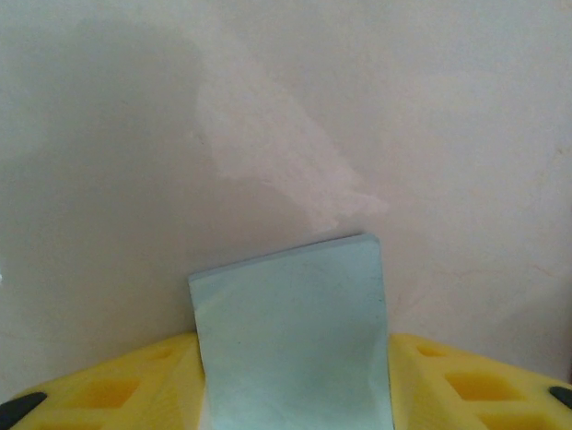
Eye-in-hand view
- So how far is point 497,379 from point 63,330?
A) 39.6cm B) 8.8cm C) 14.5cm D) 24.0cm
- B)
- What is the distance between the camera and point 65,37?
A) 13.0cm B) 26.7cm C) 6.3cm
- C)
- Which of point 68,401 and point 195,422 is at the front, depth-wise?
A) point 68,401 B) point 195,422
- A)
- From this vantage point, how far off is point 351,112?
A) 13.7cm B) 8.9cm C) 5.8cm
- B)
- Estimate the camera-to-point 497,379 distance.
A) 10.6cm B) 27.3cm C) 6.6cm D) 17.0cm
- C)
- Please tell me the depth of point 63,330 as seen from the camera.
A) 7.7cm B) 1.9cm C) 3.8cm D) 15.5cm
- A)
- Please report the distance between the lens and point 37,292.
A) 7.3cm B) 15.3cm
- A)
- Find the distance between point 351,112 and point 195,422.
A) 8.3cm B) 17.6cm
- A)
